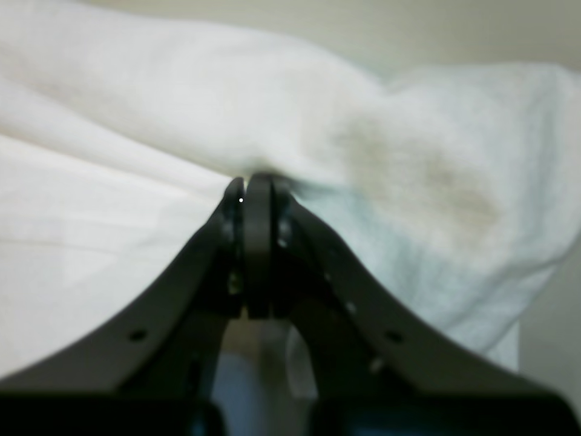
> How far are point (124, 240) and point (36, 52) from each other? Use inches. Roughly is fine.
approximately 3 in
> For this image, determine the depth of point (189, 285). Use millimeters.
approximately 71 mm
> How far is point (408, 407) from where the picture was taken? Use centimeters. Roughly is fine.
approximately 4 cm
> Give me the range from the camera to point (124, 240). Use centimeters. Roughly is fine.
approximately 13 cm
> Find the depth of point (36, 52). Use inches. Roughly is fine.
approximately 5 in
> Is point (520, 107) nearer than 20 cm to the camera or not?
yes
